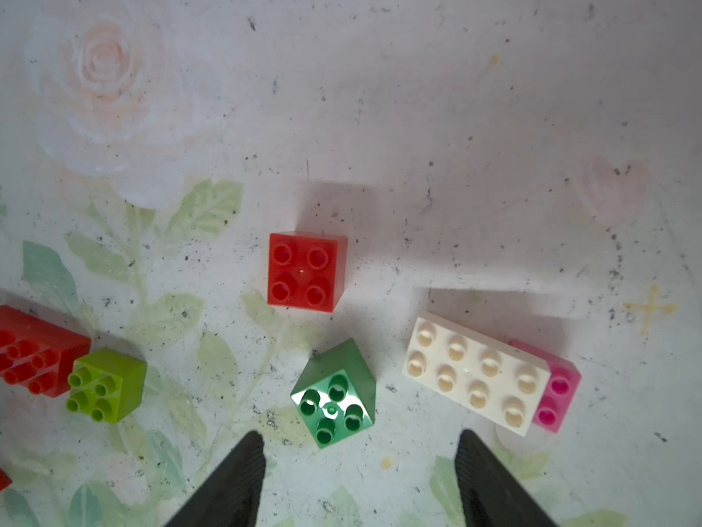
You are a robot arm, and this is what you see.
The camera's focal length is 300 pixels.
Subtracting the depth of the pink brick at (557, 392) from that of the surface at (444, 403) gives 4.0 centimetres.
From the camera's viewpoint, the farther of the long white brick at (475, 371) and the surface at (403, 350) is the surface at (403, 350).
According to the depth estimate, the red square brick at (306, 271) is 13.9 centimetres from the camera.
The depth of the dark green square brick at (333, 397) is 14.3 centimetres.
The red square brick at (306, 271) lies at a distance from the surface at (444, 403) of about 11.7 centimetres.
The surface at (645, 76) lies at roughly 14.4 centimetres from the camera.
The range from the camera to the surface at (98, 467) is 21.5 centimetres.
